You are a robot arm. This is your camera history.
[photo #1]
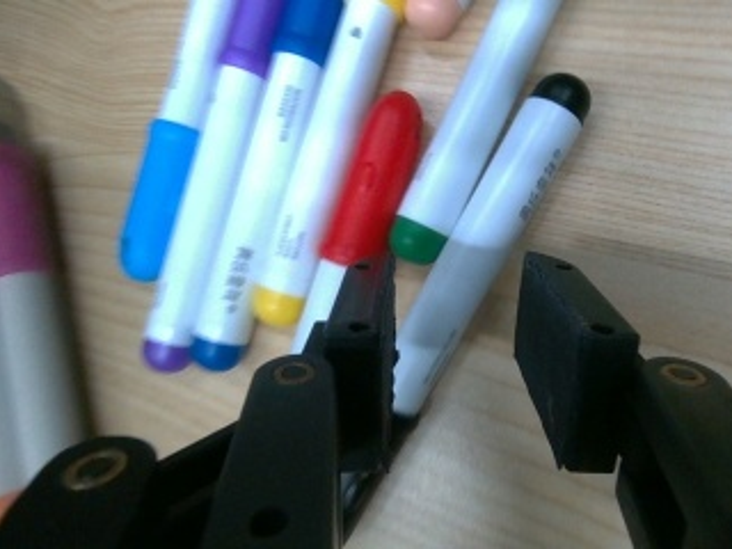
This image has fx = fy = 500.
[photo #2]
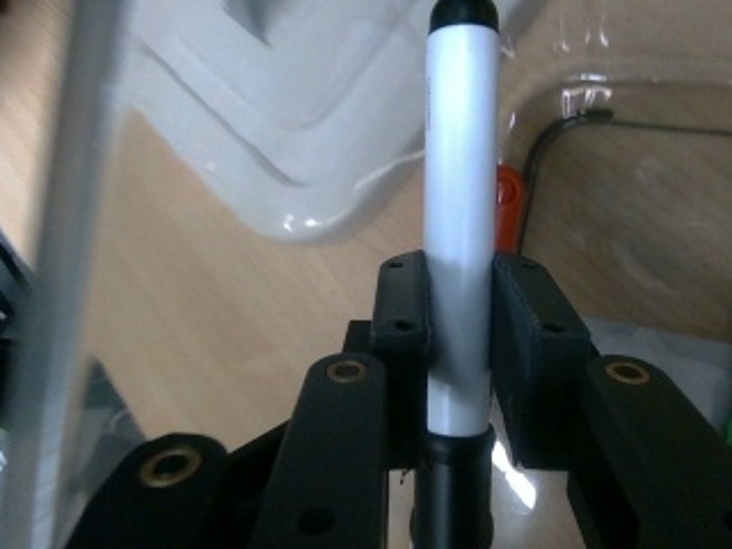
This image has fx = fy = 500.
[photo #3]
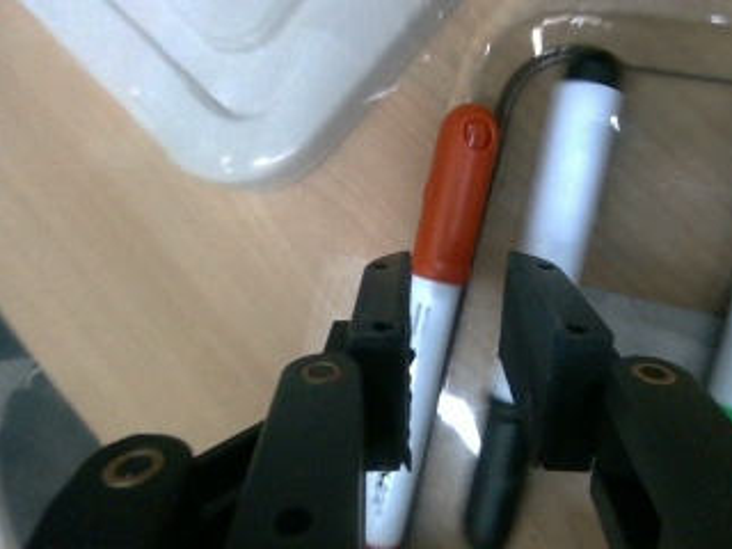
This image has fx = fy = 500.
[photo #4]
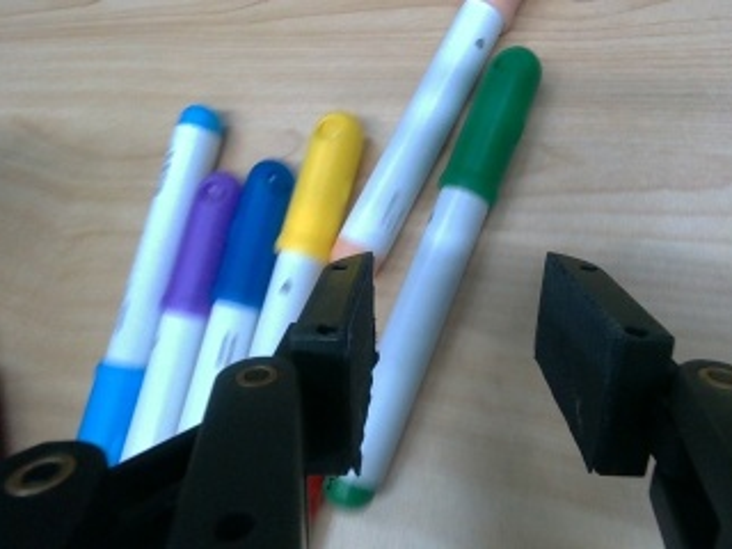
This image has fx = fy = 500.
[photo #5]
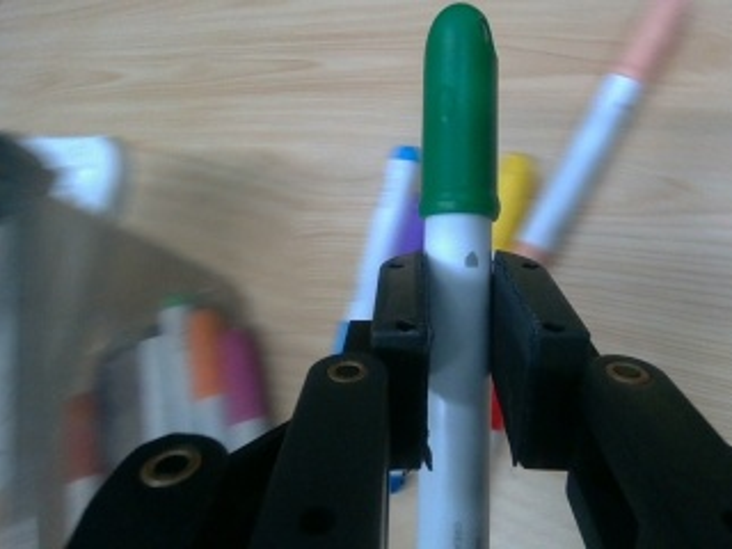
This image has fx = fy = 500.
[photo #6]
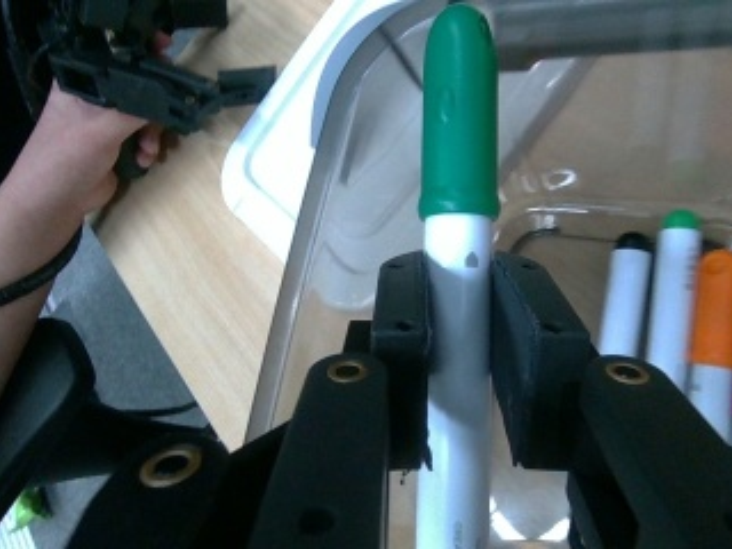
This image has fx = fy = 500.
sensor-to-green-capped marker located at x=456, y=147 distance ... 9.4cm
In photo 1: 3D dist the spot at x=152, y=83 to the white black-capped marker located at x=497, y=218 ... 13.0cm
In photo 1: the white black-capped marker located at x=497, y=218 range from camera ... 11.4cm
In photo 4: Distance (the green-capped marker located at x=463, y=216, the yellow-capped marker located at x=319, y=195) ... 4.3cm
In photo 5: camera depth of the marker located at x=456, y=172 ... 9.1cm
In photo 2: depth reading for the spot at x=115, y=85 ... 23.6cm
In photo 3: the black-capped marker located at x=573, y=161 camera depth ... 12.4cm
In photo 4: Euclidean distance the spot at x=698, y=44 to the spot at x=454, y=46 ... 6.9cm
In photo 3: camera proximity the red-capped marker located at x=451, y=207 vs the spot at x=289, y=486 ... the spot at x=289, y=486
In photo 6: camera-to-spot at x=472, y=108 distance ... 9.3cm
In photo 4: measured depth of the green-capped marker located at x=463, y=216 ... 13.1cm
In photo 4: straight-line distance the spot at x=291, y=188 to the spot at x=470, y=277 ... 6.1cm
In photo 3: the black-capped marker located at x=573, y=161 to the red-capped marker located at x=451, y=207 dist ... 3.3cm
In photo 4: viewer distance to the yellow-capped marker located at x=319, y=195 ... 14.7cm
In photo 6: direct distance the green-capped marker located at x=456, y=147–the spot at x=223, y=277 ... 27.3cm
